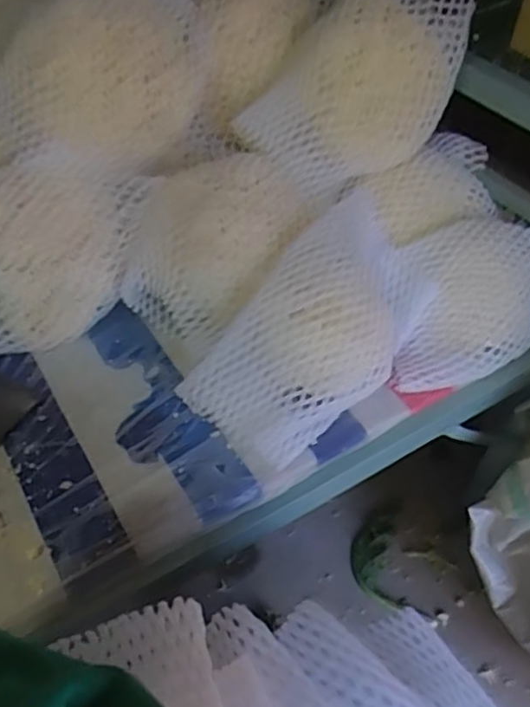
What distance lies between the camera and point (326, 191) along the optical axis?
68.4cm

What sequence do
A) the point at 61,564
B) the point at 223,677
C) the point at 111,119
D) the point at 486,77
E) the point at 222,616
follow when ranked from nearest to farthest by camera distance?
the point at 223,677 < the point at 222,616 < the point at 61,564 < the point at 111,119 < the point at 486,77

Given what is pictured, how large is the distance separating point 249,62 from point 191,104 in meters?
0.079

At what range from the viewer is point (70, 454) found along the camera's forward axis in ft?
1.910

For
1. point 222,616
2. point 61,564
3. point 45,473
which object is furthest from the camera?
point 45,473

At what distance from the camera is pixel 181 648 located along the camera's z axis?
0.381 m

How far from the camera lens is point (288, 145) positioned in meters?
0.662

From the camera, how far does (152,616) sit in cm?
39.5

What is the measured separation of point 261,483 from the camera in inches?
22.44

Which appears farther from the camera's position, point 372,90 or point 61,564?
point 372,90

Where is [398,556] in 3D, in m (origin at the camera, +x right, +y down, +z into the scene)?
(0.198, 0.300, 0.955)

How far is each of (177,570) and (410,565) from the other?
1.716ft

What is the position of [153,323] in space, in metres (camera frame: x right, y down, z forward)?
(-0.116, -0.031, 0.687)

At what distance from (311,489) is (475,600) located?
0.489 m

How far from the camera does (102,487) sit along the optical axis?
56.0 cm

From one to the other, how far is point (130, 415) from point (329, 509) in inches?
18.89

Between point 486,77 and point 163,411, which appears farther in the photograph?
point 486,77

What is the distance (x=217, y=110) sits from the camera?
71.5 cm

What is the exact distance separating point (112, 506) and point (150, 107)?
386 mm

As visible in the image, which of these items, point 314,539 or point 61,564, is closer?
point 61,564

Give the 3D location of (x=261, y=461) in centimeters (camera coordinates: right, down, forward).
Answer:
(-0.3, 9.6, 57.9)

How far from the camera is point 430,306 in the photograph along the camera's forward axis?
66.5cm

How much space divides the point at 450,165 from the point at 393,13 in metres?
0.168
